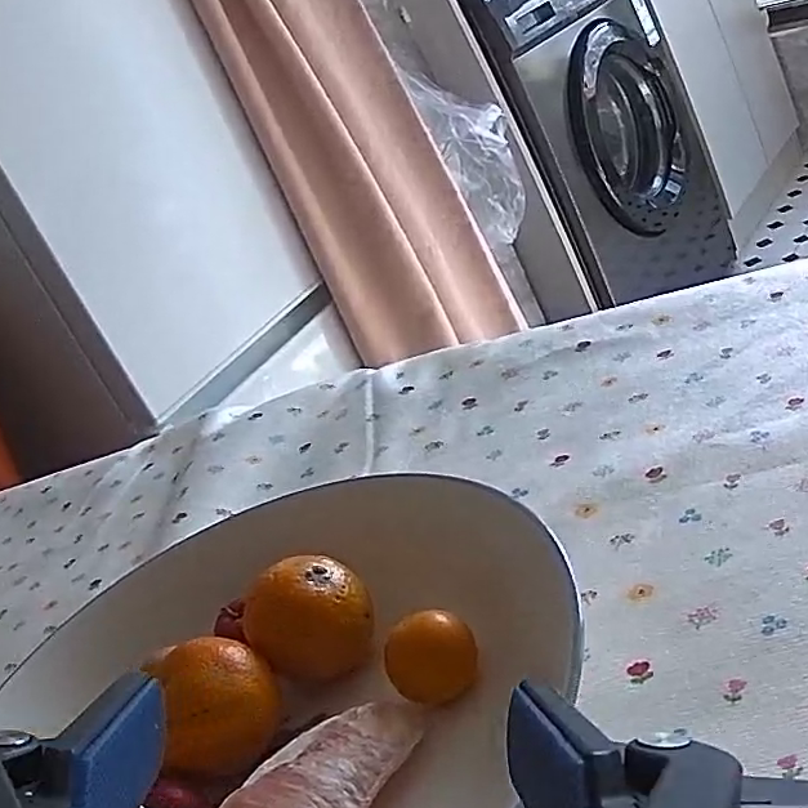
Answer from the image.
the small round fruit seen at <428, 657> measured width: 24 mm
camera-to-plate seen at <428, 540> distance: 279 mm
range the plate seen at <428, 540> to the small round fruit seen at <428, 657>: 43 mm
viewer distance to the small round fruit seen at <428, 657>: 247 mm
